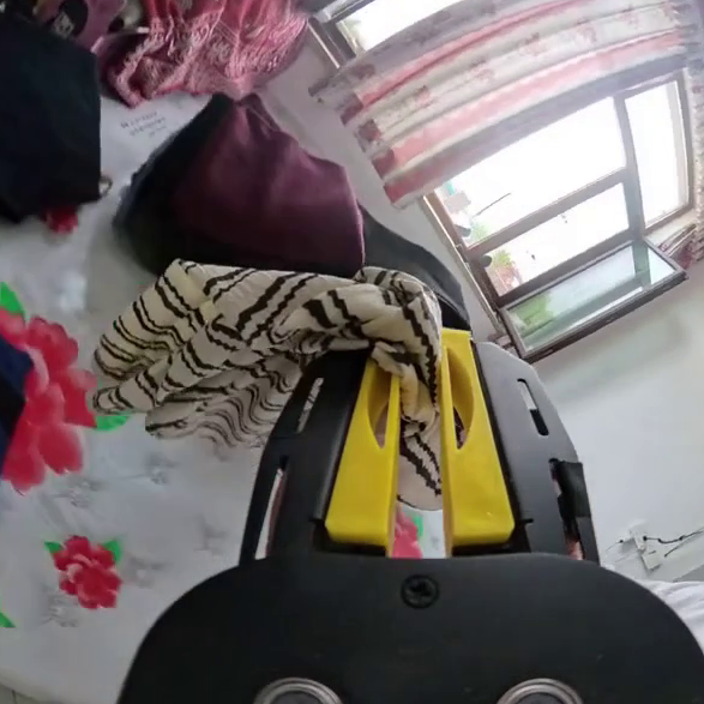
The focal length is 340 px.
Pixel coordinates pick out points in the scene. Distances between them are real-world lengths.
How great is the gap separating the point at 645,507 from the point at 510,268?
1892 millimetres

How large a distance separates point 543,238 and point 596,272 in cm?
54.8

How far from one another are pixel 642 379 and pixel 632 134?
5.378ft

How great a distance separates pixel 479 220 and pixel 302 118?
1.227 m

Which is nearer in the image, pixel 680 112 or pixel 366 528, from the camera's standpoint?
pixel 366 528

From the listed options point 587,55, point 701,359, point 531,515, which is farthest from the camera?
point 701,359

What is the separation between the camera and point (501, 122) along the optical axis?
125.5 centimetres

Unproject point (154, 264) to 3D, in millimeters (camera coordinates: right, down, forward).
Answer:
(-343, -139, 523)

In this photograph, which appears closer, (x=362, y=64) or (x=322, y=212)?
(x=322, y=212)

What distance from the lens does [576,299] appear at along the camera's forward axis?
2.174 metres

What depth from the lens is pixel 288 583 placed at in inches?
2.03

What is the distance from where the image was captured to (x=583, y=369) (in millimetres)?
2018

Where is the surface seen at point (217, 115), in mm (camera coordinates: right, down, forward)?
(-214, -333, 409)

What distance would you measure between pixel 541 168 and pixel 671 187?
1.141 metres

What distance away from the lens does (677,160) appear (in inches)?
52.44

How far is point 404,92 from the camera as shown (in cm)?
120.8

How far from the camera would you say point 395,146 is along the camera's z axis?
4.643 ft

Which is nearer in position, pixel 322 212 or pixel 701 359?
pixel 322 212

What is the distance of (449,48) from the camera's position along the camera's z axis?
3.382ft

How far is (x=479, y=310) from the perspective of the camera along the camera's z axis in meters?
2.242

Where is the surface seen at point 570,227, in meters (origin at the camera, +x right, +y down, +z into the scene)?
(1.482, -0.869, 1.899)

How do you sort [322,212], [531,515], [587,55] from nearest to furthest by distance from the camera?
[531,515] → [322,212] → [587,55]

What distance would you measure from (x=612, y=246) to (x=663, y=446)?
1.500m
